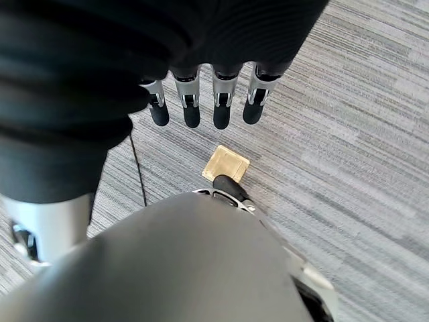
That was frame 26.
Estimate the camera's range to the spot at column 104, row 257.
0.06 meters.
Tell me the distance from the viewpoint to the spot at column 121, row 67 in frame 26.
0.05 meters.
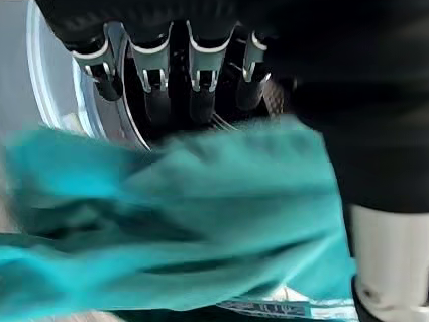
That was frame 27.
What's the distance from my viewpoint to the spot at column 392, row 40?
0.06 meters.
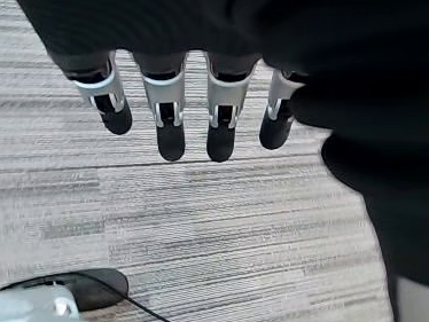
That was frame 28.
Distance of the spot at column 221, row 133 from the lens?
0.19 meters.
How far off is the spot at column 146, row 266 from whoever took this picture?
0.53 meters.
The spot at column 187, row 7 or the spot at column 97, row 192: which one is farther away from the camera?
The spot at column 97, row 192.
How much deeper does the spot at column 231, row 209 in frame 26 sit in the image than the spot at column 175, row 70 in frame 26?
0.03 meters.
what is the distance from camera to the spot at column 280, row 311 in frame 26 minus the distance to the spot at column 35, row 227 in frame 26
0.06 meters.
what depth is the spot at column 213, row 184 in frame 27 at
0.15 meters.
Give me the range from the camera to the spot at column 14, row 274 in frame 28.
0.48 meters.
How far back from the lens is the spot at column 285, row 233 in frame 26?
0.56 meters.
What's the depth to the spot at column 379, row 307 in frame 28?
0.68 meters.
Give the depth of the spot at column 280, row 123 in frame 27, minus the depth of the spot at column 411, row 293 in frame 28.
0.09 meters.
